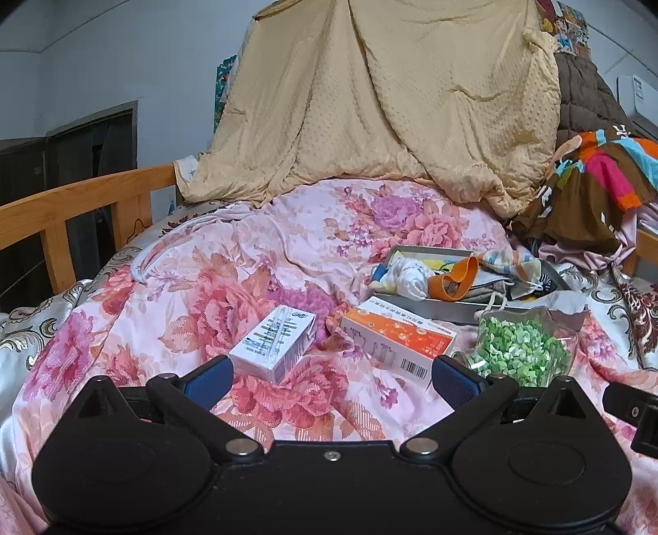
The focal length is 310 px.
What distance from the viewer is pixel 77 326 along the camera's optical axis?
21.9 cm

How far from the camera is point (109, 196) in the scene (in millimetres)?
442

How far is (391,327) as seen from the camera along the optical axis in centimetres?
34.9

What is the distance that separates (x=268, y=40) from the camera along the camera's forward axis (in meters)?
0.937

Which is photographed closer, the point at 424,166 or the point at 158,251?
the point at 158,251

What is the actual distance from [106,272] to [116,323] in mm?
127

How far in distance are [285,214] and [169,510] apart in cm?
70.8

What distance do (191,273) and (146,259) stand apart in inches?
2.67

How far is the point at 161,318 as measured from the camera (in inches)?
10.85

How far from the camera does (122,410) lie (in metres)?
0.066

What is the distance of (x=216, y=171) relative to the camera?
77.2 cm

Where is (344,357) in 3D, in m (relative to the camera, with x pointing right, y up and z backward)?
(0.012, -0.075, -0.309)

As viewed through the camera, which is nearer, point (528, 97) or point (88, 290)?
point (88, 290)

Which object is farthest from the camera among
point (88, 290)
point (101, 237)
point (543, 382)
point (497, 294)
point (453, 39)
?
point (101, 237)

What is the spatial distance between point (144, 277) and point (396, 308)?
0.310 metres

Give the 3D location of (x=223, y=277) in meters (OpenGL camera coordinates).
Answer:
(-0.142, 0.008, -0.382)

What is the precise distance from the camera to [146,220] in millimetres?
578

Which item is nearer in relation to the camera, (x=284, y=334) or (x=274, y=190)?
(x=284, y=334)

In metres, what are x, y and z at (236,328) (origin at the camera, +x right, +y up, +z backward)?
(-0.109, -0.050, -0.336)

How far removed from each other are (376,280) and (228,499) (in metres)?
0.450

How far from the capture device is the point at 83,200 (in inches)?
14.75

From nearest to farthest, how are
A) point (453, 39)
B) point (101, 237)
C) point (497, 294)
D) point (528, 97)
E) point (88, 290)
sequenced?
1. point (88, 290)
2. point (497, 294)
3. point (528, 97)
4. point (453, 39)
5. point (101, 237)

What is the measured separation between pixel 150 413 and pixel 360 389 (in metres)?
0.208
